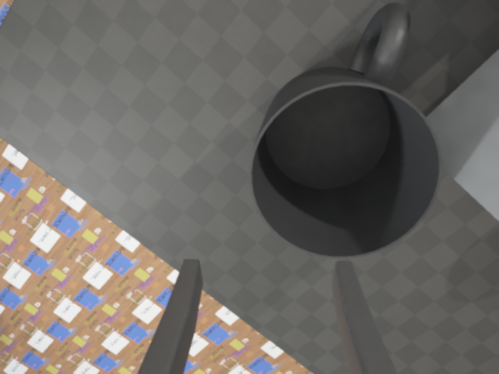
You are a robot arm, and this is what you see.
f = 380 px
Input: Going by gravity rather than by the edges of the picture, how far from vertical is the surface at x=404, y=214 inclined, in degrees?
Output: 0
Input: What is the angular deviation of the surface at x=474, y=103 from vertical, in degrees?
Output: 0
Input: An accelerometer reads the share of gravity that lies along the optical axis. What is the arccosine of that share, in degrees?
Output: 23
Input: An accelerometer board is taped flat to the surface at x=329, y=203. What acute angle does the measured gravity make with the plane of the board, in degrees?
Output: 2
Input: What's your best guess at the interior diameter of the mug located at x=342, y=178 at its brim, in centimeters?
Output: 7.2
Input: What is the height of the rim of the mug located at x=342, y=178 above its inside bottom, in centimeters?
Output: 7.1
